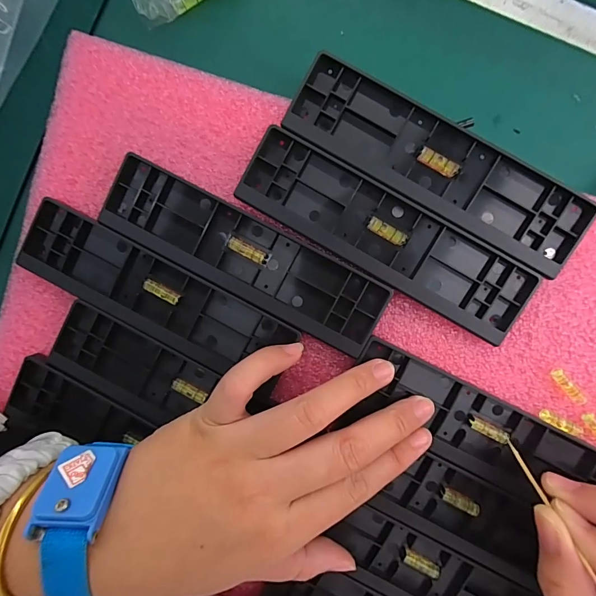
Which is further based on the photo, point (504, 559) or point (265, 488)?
point (504, 559)

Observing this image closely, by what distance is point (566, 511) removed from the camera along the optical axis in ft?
0.502

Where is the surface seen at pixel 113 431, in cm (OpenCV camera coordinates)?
(-10.6, 7.7, 20.4)

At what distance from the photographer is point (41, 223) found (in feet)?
0.644

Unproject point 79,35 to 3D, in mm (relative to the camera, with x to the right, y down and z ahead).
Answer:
(-120, -145, 194)

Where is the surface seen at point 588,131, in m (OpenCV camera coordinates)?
(0.163, -0.093, 0.198)

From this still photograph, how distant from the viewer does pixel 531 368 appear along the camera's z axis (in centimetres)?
19.1

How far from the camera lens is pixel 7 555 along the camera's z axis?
14.7 centimetres

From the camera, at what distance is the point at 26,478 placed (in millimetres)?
162

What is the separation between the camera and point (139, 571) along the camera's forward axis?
0.151 metres

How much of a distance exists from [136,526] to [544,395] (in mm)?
212

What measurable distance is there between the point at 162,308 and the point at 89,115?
0.115 metres

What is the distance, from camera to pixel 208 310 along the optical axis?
0.193 metres

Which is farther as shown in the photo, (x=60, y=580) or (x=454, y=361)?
(x=454, y=361)

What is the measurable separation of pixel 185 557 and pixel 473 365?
0.166m

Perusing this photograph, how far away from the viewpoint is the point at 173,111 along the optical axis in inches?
7.62

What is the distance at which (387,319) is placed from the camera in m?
0.194

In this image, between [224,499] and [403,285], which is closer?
[224,499]

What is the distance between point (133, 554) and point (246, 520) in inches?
1.99

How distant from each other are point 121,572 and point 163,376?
0.288ft

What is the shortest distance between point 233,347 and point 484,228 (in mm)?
145
